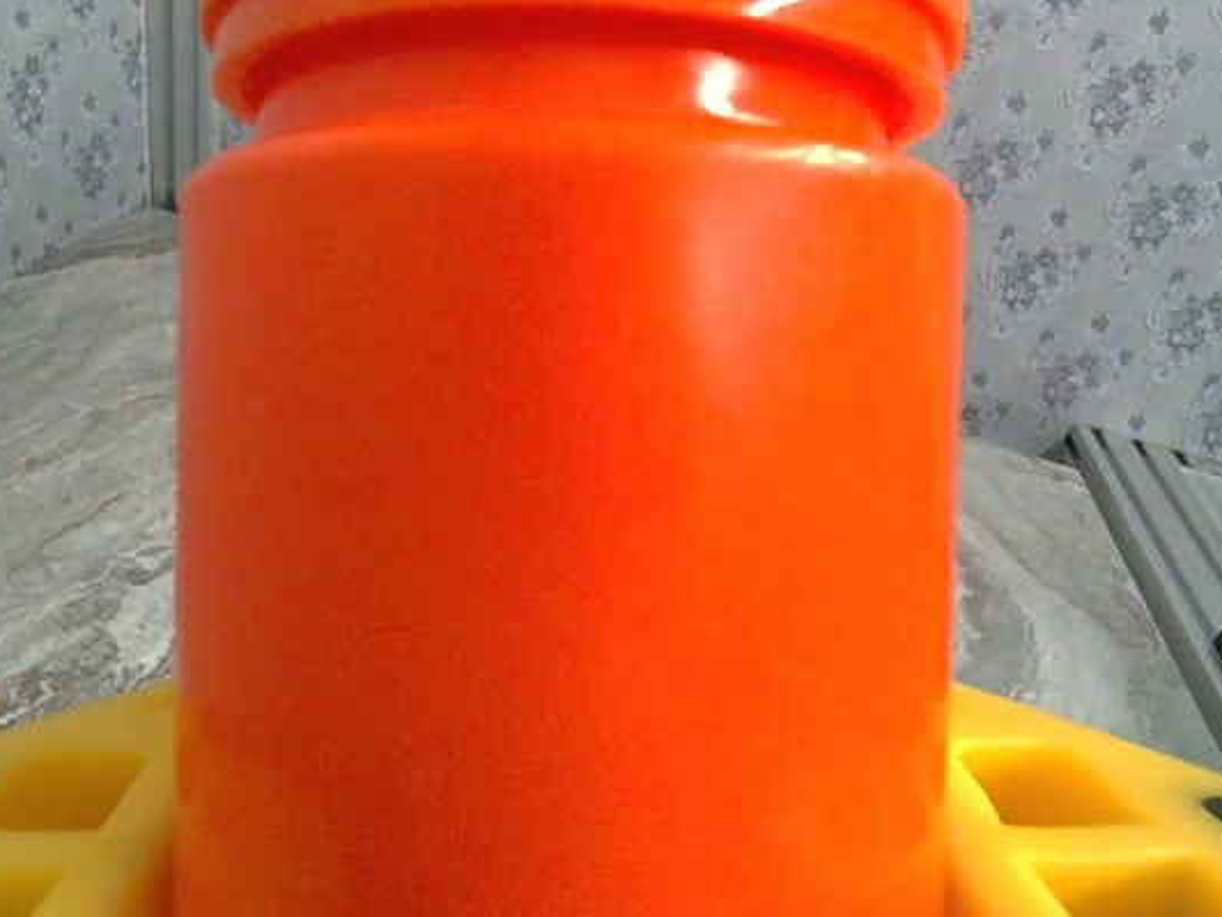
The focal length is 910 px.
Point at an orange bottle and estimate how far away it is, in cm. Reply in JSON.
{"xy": [570, 336], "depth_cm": 4.5}
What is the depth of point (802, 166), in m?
0.047
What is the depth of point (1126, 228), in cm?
60.5
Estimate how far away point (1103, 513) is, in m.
0.583
